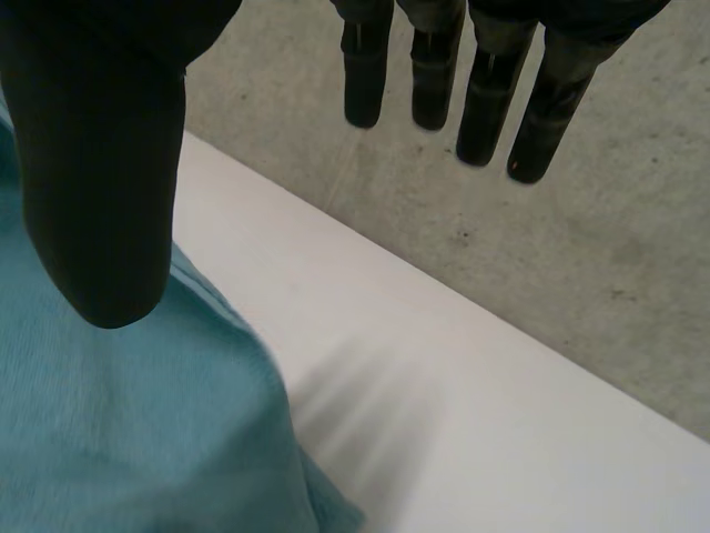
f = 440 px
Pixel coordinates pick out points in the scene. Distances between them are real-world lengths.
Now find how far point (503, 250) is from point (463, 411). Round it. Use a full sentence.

A string stretched from point (463, 411) to point (503, 250) would measure 25 cm.

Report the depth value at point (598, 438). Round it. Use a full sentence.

The distance between the lens and point (598, 438) is 47 cm.

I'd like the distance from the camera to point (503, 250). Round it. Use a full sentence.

The distance between the lens and point (503, 250) is 59 cm.

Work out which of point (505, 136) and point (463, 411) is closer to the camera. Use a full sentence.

In the depth comparison of point (505, 136) and point (463, 411), the closer one is point (463, 411).

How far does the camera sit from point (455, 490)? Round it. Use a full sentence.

Looking through the camera, point (455, 490) is about 35 cm away.

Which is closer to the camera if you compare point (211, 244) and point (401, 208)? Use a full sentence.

Comparing point (211, 244) with point (401, 208), the nearer to the camera is point (211, 244).

